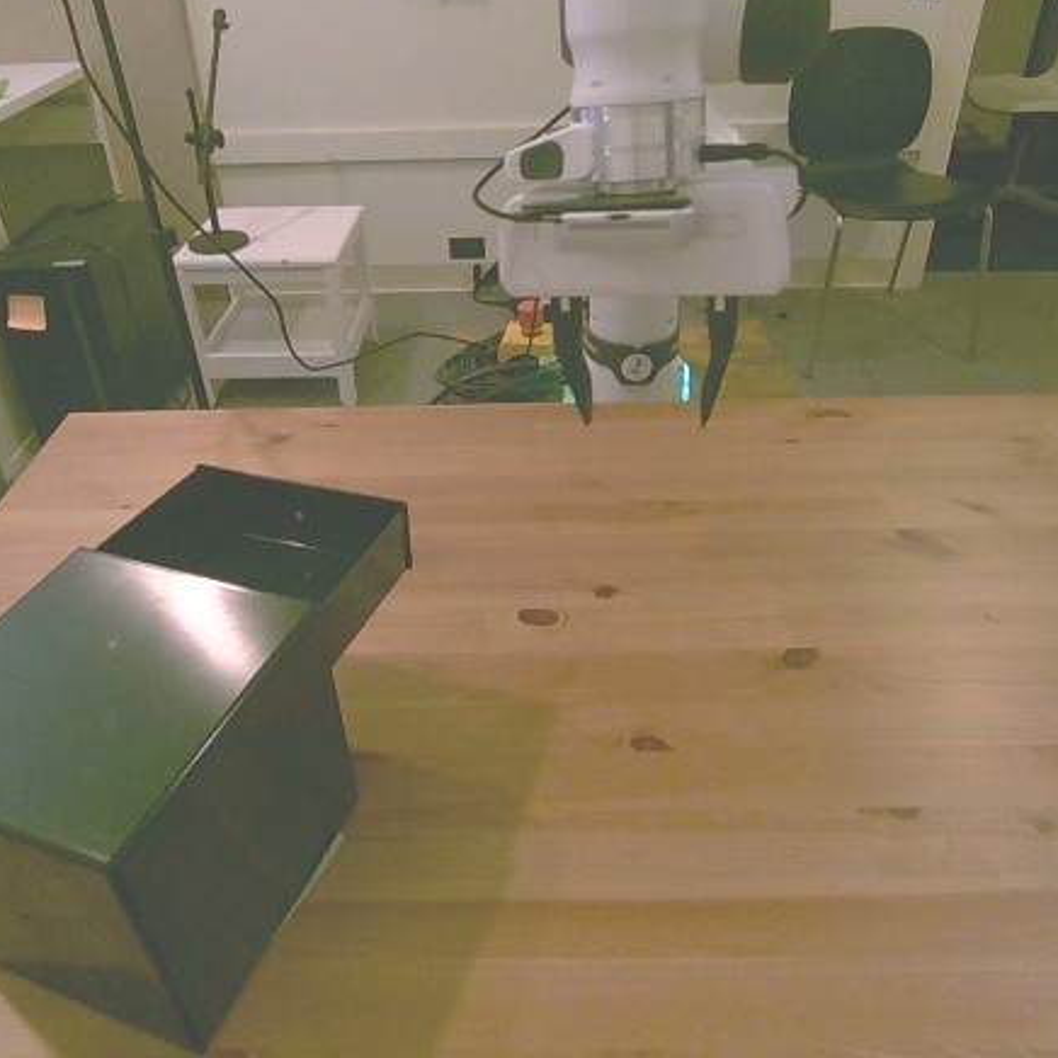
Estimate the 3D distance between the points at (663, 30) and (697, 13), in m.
0.03
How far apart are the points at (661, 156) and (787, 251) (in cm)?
10.2
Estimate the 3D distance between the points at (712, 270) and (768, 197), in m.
0.06
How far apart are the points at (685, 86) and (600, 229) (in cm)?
10.5
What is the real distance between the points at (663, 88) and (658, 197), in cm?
6.6
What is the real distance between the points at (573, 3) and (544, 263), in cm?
16.2
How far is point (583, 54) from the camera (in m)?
0.59
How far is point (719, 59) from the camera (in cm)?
64.6
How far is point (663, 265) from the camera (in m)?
0.64
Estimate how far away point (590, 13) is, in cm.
57.1
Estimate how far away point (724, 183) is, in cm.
60.6
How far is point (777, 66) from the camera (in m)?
0.65
